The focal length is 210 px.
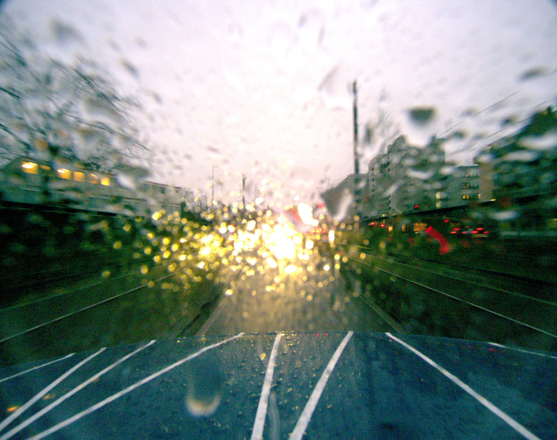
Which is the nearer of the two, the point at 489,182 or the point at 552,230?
the point at 552,230

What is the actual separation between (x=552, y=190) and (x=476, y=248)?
30763 mm

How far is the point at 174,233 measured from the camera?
5393 millimetres

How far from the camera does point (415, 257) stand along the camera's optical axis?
869 centimetres

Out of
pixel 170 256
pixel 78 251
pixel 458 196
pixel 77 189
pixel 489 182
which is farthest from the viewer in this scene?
pixel 458 196

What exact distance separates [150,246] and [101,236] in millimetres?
5226

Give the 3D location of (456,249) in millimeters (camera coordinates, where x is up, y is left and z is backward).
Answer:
(-1652, -10100, -11824)

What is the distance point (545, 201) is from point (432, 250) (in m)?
34.3

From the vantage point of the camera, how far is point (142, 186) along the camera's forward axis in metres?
30.0

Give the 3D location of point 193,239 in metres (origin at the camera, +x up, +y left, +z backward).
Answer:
(-0.59, 2.63, -6.53)

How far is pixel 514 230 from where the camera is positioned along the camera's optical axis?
34497mm

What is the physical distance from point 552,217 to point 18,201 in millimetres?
64656

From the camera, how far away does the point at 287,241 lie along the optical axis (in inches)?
1273

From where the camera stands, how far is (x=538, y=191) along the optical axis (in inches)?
1171

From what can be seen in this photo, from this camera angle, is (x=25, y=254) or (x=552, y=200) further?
(x=552, y=200)

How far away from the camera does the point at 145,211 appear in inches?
1189

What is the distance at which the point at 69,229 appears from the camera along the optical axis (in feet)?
36.4

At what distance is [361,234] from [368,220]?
6360 cm

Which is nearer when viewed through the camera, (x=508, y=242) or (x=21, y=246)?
(x=21, y=246)

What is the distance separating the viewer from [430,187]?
253 feet

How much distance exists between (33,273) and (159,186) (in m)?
27.5

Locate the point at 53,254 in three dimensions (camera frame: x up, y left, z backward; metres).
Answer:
(-1.68, 10.94, -10.32)

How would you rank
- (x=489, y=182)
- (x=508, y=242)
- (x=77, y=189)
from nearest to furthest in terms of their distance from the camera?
(x=508, y=242) < (x=77, y=189) < (x=489, y=182)
